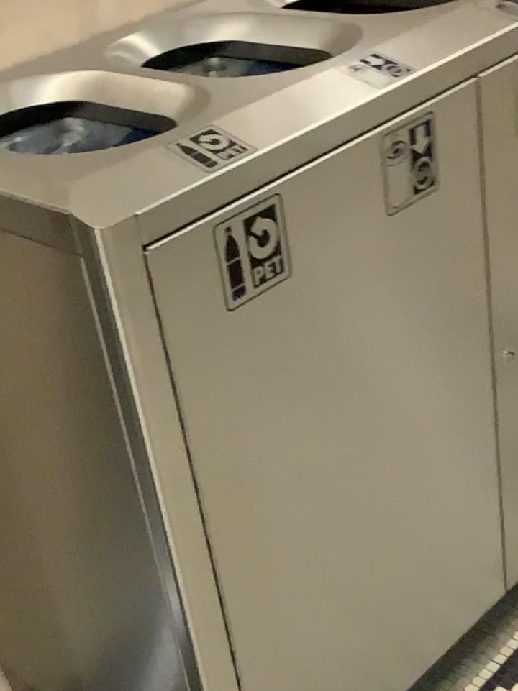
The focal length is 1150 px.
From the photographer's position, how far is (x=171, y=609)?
1.31m

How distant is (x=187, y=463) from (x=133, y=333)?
0.18 m

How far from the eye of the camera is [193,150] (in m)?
1.18

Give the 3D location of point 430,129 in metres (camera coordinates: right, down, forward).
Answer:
(0.20, -0.26, 1.37)

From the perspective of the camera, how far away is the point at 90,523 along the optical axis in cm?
136

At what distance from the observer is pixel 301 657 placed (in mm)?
1469

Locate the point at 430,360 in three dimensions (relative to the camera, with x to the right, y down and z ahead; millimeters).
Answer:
(225, 20, 1502)

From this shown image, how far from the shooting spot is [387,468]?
4.91 feet

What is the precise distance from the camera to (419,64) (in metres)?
1.34

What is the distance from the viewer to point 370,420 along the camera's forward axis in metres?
1.44

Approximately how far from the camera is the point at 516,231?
1.57m

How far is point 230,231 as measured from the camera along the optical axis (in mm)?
1180

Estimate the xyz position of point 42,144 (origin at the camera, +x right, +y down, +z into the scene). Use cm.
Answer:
(-28, -26, 148)
